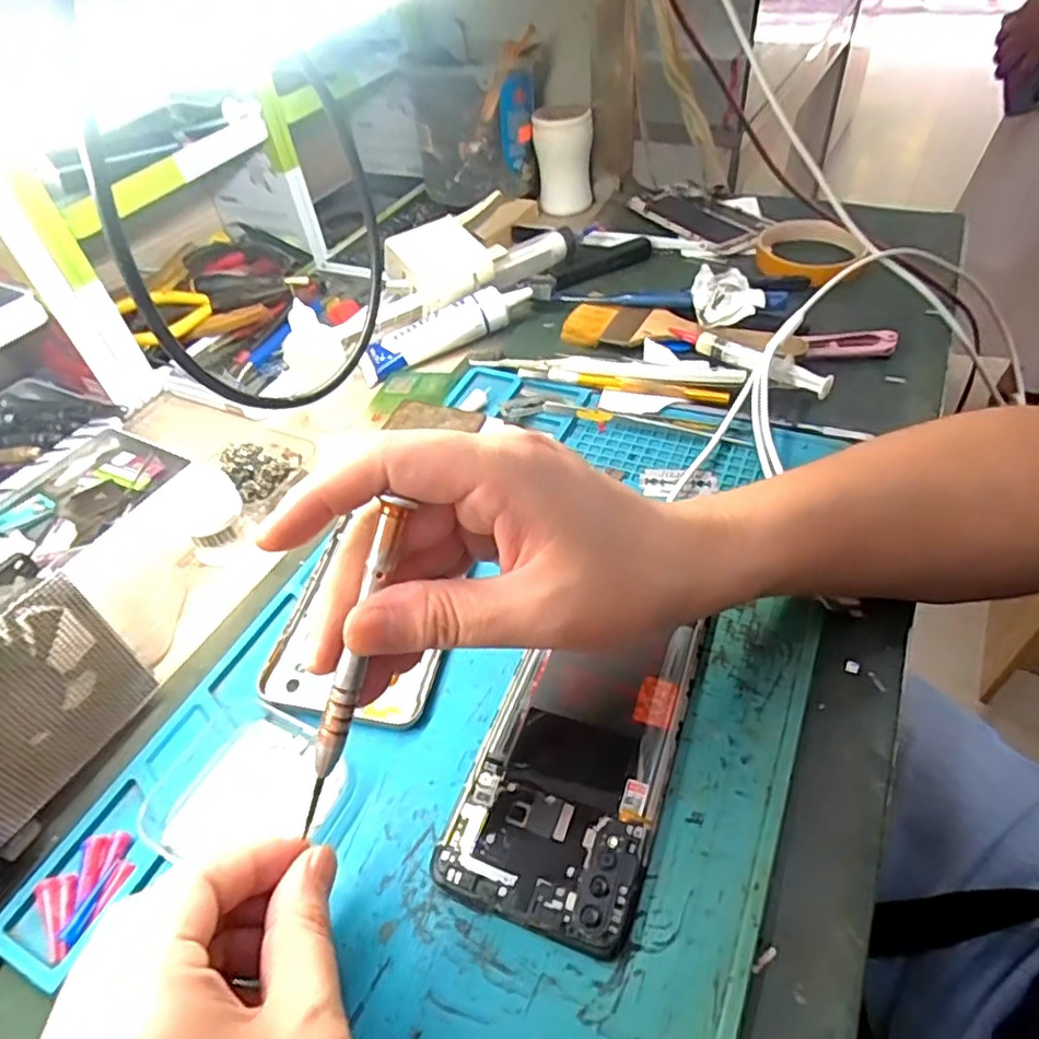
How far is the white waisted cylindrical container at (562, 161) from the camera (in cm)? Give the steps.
Edge pixels: (563, 106), (563, 216)
Actual span across the line of sight ≈ 10.4 cm
Span in the image = 216 - 106 = 110 px
Focal length ≈ 660 px
Distance = focal length × actual span / span in the image = 660 × 10.4 / 110 = 62.4 cm
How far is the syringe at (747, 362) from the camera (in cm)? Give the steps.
Edge pixels: (672, 327), (830, 390)
Actual span across the line of sight ≈ 11.0 cm
Span in the image = √((830 - 672)² + (390 - 327)²) = 170 px
Distance = focal length × actual span / span in the image = 660 × 11.0 / 170 = 42.7 cm
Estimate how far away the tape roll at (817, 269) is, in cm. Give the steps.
Edge pixels: (760, 235), (863, 256)
Actual span across the line of sight ≈ 8.2 cm
Span in the image = √((863 - 760)² + (256 - 235)²) = 105 px
Distance = focal length × actual span / span in the image = 660 × 8.2 / 105 = 51.5 cm
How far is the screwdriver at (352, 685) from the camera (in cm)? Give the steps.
Edge pixels: (398, 498), (307, 837)
Actual span across the line of sight ≈ 11.0 cm
Span in the image = √((398 - 307)² + (837 - 498)²) = 351 px
Distance = focal length × actual span / span in the image = 660 × 11.0 / 351 = 20.7 cm
